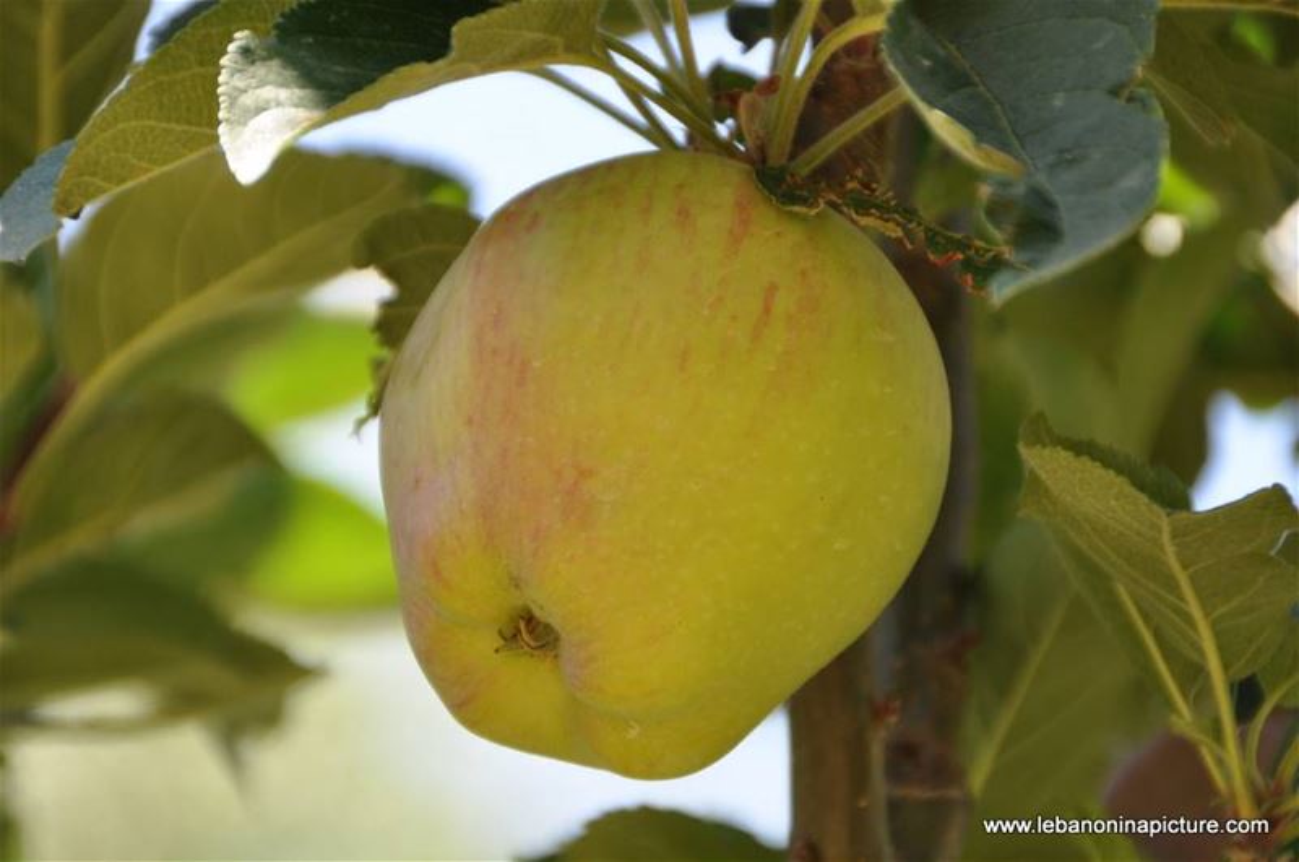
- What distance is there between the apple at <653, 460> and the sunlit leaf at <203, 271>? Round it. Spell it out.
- seventeen centimetres
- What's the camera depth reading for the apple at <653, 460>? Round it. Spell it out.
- thirty-four centimetres
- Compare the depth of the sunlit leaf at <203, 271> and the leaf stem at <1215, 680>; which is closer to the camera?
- the leaf stem
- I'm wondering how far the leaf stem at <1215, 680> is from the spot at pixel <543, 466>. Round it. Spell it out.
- twelve centimetres
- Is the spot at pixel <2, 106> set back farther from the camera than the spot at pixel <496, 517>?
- yes
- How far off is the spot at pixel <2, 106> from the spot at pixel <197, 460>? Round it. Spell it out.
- eight centimetres
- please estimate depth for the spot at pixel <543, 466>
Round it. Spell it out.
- thirty-four centimetres
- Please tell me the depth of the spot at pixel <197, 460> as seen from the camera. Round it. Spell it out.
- fifty-five centimetres
